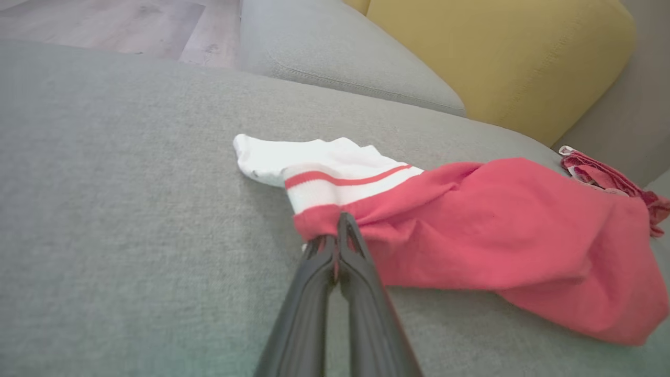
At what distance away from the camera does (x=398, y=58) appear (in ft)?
2.208

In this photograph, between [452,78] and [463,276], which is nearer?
[463,276]

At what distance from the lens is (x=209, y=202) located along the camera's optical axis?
0.149 metres

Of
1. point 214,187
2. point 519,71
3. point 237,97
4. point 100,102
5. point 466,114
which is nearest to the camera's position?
point 214,187

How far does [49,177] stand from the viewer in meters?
0.128

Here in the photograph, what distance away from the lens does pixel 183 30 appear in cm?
131.2

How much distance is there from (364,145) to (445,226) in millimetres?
124

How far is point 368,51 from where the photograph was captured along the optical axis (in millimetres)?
620

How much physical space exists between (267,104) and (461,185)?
0.190 metres

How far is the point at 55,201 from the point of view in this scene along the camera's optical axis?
0.121 meters

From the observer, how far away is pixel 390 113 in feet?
1.093

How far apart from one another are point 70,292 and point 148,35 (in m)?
1.514

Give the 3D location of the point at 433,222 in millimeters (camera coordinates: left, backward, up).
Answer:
(-56, -146, -13)

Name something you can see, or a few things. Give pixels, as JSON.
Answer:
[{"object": "striped white band", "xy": [341, 183]}]

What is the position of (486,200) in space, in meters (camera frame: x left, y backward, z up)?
(-0.090, -0.151, -0.001)

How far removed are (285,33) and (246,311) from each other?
0.615m

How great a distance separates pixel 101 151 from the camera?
0.150 metres

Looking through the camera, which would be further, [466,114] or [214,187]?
[466,114]
